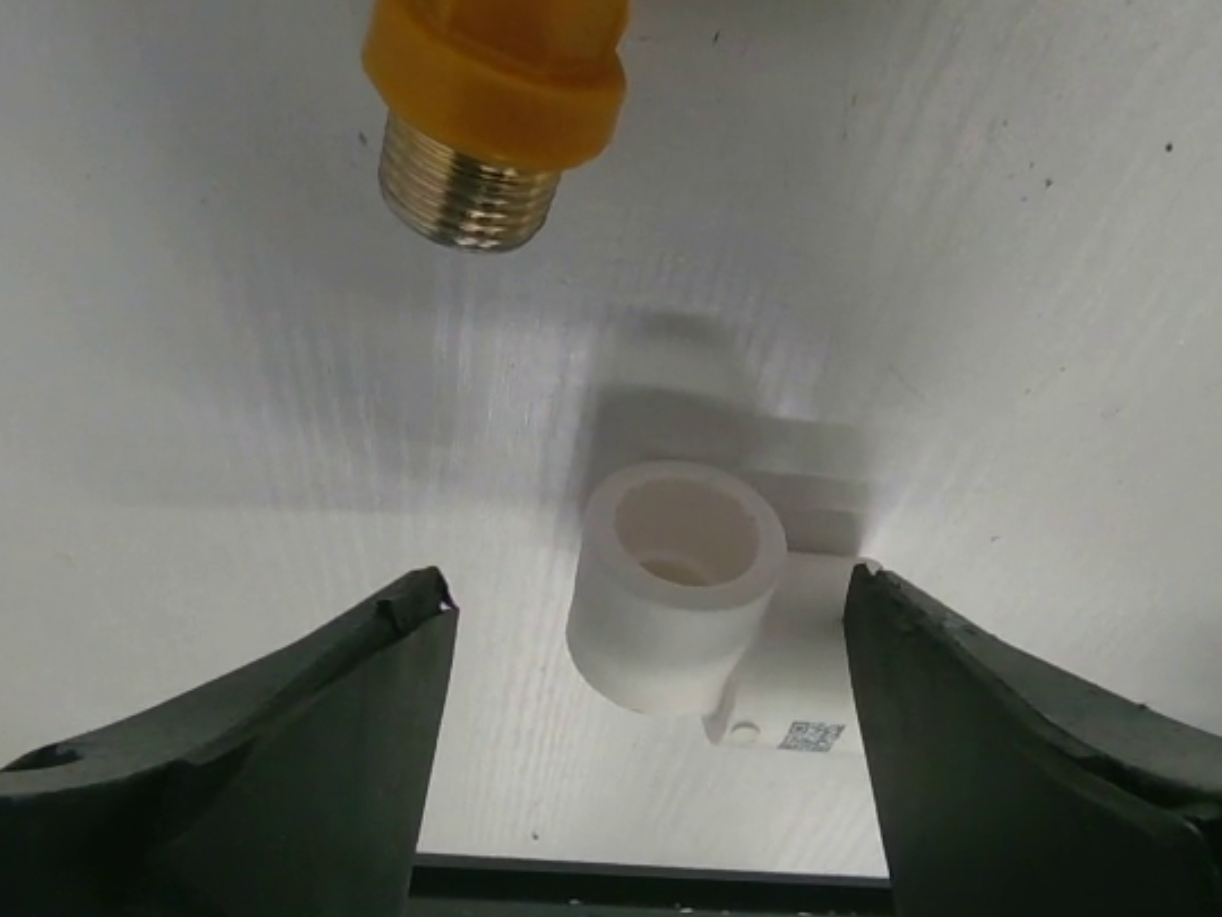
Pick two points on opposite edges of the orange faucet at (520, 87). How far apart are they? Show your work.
Real span ~ 2.6 cm
Edge pixels: (368, 76), (623, 95)
Span in pixels = sqrt((623 - 368)**2 + (95 - 76)**2) = 256 px
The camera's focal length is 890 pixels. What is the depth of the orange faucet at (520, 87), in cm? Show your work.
Distance = focal length * real span / span in pixels = 890 * 2.6 / 256 = 9.0 cm
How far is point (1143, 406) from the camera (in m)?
0.148
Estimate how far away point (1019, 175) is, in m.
0.118
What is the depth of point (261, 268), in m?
0.127
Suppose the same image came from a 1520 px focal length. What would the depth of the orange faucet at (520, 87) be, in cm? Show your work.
Distance = focal length * real span / span in pixels = 1520 * 2.6 / 256 = 15.4 cm
